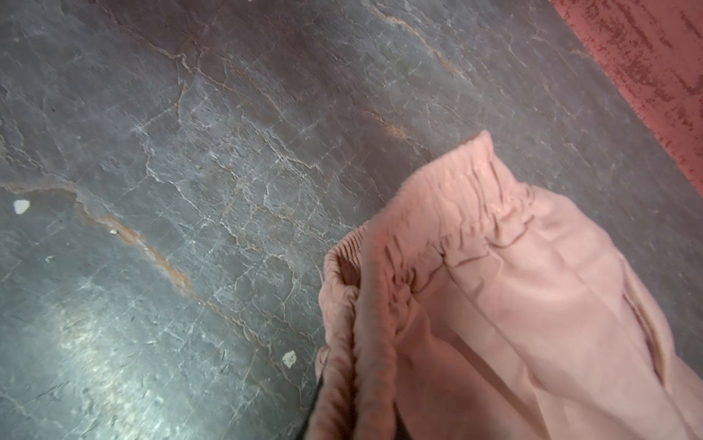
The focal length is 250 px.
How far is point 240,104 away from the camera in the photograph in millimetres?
162

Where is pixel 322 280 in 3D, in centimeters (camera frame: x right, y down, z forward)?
(-1.5, 3.7, 14.7)

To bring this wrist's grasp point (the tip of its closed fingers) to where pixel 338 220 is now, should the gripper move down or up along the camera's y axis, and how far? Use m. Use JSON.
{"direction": "up", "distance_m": 0.046}

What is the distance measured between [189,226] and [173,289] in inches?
1.22

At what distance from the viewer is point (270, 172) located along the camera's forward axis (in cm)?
15.5

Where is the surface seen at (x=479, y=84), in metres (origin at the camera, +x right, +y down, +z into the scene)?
(0.130, -0.118, 0.243)

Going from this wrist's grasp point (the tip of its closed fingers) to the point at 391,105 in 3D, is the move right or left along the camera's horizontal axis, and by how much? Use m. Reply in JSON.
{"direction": "right", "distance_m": 0.037}

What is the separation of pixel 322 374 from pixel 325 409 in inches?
0.56

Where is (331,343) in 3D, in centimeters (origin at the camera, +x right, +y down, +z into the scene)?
(-0.6, 4.4, 8.9)

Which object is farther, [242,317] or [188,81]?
[188,81]

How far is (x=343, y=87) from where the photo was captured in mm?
191

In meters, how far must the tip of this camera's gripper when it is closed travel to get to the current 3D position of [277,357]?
0.05

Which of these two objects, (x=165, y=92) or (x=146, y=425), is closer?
(x=146, y=425)

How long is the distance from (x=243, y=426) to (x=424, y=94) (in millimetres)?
246

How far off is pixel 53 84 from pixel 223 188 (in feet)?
0.33

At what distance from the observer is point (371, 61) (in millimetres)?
207

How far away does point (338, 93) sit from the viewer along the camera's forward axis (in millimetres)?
188

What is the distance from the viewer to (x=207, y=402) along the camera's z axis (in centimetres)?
11.6

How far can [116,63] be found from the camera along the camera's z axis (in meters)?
0.14

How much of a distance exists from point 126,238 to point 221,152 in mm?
63

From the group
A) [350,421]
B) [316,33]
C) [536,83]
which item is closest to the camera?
[350,421]

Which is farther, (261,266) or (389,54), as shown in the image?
(389,54)

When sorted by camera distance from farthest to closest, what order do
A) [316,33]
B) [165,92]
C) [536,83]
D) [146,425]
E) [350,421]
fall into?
[536,83] → [316,33] → [165,92] → [146,425] → [350,421]

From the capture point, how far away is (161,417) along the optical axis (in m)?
0.11

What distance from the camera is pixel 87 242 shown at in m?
0.12

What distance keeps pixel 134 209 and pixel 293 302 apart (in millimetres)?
95

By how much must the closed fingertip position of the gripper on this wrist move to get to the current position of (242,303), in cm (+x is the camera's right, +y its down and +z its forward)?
(-5.5, -0.6, 3.7)
